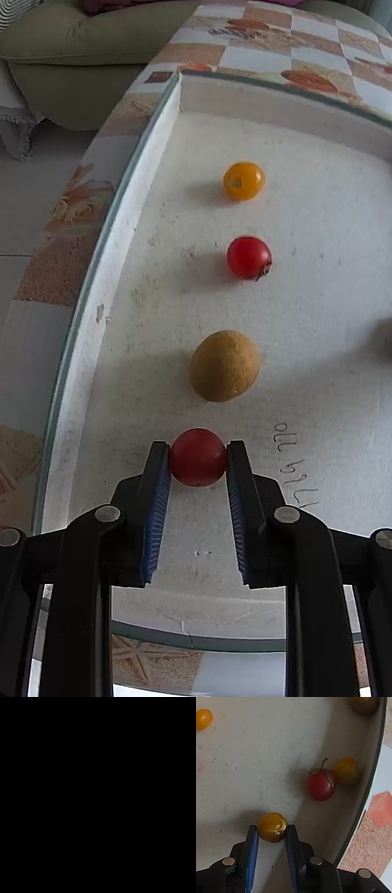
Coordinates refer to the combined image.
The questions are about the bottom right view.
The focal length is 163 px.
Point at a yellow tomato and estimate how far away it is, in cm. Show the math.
Position in the image: (272, 826)
Edge pixels: (269, 842), (274, 812)
Span in the image = sqrt((274 - 269)**2 + (842 - 812)**2) = 30 px
Real span ~ 2.2 cm
Distance from the camera = focal length * real span / span in the image = 163 * 2.2 / 30 = 12.0 cm
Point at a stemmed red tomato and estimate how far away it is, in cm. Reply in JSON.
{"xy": [320, 781], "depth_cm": 10.8}
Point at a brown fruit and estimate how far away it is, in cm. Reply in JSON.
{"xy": [362, 700], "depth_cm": 10.2}
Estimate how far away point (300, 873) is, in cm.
6.8
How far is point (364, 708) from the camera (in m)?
0.108
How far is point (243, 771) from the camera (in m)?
0.137
